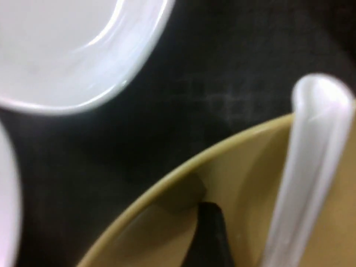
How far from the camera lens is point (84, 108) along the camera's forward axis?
0.146 meters

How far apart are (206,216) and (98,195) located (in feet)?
0.277

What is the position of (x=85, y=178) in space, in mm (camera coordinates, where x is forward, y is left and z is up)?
(168, 46, -23)

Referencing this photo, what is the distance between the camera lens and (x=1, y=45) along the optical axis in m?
0.165

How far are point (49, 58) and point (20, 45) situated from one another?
16 mm

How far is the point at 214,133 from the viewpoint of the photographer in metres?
0.168

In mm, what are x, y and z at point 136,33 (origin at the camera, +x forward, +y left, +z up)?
(154, 19, 45)

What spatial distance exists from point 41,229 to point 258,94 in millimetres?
127

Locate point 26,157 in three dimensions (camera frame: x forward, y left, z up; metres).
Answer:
(0.168, 0.077, -0.012)

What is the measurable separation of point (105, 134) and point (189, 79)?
0.164 feet

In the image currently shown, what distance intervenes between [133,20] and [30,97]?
0.060 m

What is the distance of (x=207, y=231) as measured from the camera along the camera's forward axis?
3.55 inches

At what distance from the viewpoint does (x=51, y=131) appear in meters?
0.169

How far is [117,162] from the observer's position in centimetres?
16.8

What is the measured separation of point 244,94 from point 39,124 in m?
0.104

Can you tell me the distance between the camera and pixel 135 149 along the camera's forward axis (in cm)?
16.8

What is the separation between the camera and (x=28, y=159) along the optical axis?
0.552ft

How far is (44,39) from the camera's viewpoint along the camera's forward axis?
16.7cm
